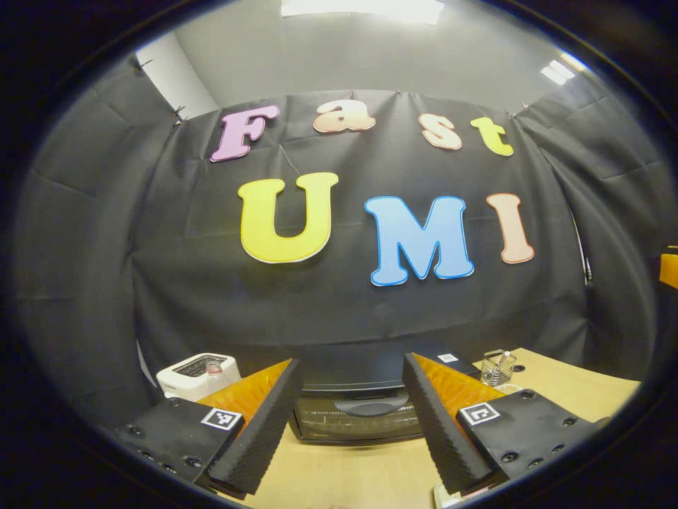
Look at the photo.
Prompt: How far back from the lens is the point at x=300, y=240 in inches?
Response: 27.8 in

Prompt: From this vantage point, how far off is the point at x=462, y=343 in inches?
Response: 24.7 in

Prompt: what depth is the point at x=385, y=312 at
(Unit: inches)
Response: 26.1 in

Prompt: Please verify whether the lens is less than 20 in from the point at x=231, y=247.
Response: no

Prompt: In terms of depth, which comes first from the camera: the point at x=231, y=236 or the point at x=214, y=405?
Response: the point at x=214, y=405

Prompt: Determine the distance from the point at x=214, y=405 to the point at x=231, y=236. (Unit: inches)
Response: 28.5 in

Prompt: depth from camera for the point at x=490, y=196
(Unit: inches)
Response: 28.8 in

